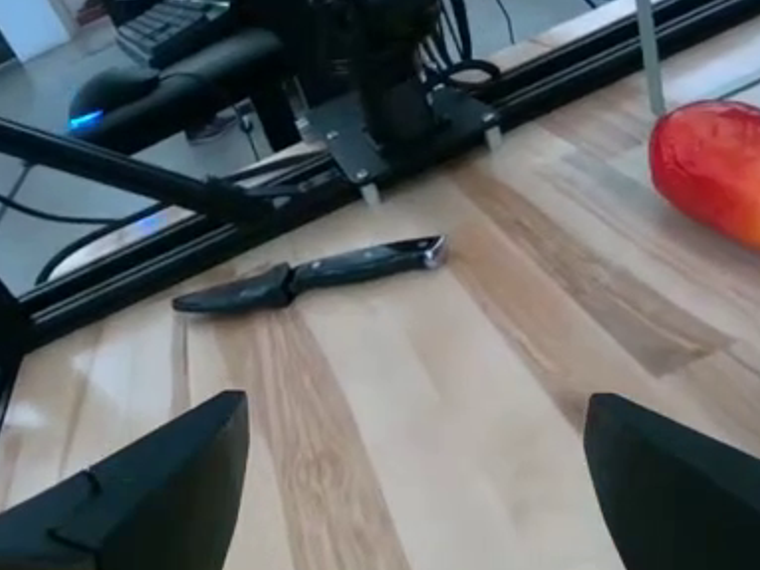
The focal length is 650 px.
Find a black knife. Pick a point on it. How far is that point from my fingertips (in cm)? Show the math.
Where the fingertips would meet: pixel (422, 421), depth ~ 10.9 cm
Black knife: pixel (266, 288), depth ~ 42.9 cm
Forward = object depth - fingertip depth = 42.9 - 10.9 = 32.0 cm
Right of the fingertips ~ -7.2 cm
Down from the fingertips ~ -3.3 cm
Straight-line distance = sqrt(forward**2 + right**2 + down**2) = sqrt(32.0**2 + (-7.2)**2 + (-3.3)**2) = 33.0 cm
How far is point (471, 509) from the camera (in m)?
0.265
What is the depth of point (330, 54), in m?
0.483
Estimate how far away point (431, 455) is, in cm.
29.4
